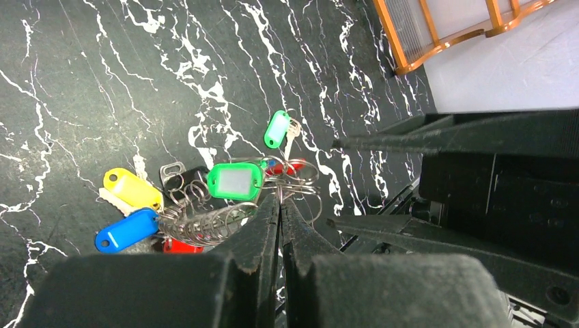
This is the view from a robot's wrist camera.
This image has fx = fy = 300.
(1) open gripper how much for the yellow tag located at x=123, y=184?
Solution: 2.1 cm.
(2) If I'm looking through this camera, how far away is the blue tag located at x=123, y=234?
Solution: 22.8 cm.
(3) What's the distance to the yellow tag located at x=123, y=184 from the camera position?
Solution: 23.7 cm.
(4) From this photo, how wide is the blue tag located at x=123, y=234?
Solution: 2.1 cm.
